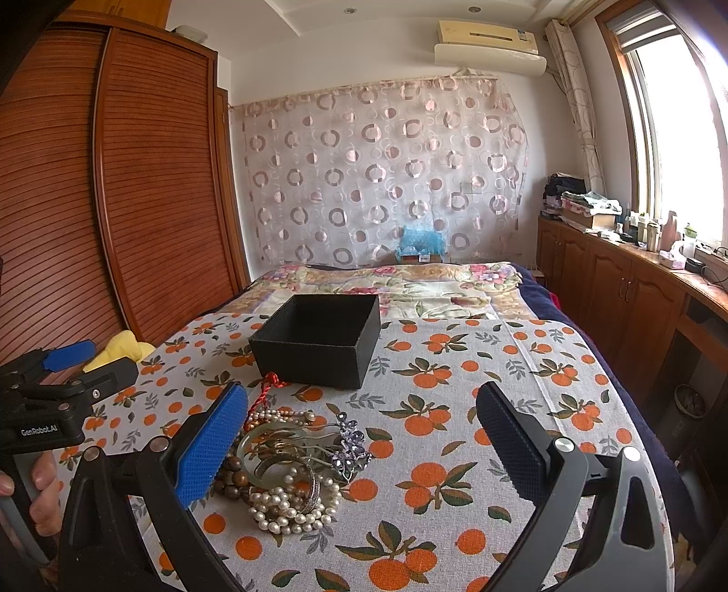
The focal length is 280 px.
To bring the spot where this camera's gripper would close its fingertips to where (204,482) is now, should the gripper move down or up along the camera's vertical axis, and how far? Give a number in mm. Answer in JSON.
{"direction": "down", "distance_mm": 18}

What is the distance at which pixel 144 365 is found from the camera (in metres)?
0.35

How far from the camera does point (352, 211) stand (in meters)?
2.09

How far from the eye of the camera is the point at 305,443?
0.23 metres

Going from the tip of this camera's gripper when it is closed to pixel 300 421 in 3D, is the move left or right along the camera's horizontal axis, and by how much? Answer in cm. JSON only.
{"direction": "left", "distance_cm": 6.3}

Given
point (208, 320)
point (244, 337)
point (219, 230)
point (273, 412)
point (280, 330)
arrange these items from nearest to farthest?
point (273, 412), point (280, 330), point (244, 337), point (208, 320), point (219, 230)

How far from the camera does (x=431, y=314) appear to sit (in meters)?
1.03

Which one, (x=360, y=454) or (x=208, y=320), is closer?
(x=360, y=454)

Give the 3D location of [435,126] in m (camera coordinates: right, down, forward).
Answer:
(0.540, -1.329, 1.712)

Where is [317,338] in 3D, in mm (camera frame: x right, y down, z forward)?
(-63, 44, 393)

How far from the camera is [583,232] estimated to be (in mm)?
1241

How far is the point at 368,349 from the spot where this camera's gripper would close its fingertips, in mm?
196

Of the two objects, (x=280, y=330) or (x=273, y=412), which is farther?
(x=280, y=330)

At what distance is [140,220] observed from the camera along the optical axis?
2.490 feet

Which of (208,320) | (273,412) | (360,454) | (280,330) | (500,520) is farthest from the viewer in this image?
(208,320)

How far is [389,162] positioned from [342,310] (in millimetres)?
1867

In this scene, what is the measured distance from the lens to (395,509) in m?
0.17

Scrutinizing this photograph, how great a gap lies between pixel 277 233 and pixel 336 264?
578mm

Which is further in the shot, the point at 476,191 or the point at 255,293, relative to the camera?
the point at 476,191

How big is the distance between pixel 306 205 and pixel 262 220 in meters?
0.42

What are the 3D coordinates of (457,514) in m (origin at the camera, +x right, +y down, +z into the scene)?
(0.068, 0.149, 0.153)

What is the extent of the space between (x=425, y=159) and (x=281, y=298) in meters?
1.47

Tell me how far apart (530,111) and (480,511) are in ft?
8.08

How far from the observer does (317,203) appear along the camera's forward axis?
2.10 metres

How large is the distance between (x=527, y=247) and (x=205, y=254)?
2.21m

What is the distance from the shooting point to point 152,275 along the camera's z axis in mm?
849

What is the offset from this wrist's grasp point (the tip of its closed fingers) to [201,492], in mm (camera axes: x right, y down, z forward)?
(-50, 20, -68)
